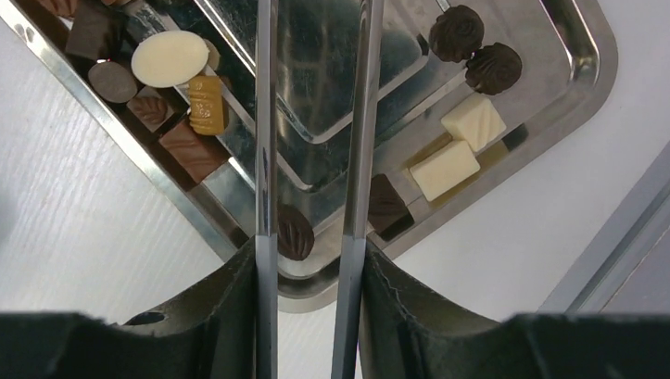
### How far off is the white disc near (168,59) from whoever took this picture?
20.5 cm

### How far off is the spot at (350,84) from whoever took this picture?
23.6 cm

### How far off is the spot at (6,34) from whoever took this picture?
21.0 cm

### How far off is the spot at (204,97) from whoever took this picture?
21.0 cm

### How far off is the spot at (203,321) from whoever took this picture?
6.9 cm

